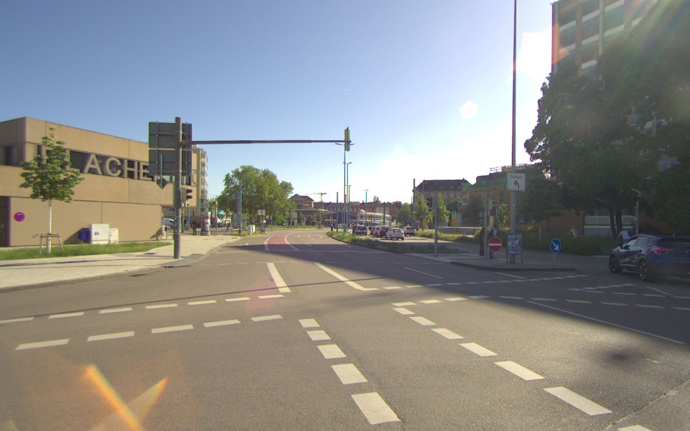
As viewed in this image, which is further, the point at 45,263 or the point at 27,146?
the point at 27,146

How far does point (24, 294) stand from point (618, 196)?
36.0 m

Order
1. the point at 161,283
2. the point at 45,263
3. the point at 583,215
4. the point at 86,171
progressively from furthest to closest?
the point at 583,215 > the point at 86,171 > the point at 45,263 > the point at 161,283

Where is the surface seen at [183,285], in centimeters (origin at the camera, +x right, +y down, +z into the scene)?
(-381, 159, 879)

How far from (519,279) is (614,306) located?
3735mm

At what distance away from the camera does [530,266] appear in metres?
14.6

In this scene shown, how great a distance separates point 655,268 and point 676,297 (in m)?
3.41

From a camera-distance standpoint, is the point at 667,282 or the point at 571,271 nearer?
the point at 667,282

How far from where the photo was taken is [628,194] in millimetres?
29044

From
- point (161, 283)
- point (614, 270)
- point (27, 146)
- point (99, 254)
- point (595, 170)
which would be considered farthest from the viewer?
point (595, 170)

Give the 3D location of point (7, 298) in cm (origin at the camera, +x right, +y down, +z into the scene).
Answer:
(-664, 157, 735)

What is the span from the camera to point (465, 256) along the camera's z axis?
18552 mm

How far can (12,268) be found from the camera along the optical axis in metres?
11.7

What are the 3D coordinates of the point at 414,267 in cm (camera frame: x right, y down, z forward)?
(247, 180, 1323)

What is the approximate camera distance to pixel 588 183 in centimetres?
2915

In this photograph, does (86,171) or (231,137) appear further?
(86,171)

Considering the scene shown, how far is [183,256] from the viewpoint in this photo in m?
16.8

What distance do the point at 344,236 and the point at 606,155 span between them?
25.1 m

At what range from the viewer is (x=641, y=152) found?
28.0 meters

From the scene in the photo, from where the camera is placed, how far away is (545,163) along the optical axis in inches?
1436

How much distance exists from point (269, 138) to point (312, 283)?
10.6 m

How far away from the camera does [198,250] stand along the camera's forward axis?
20.0 metres

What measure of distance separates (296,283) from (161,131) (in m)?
12.2
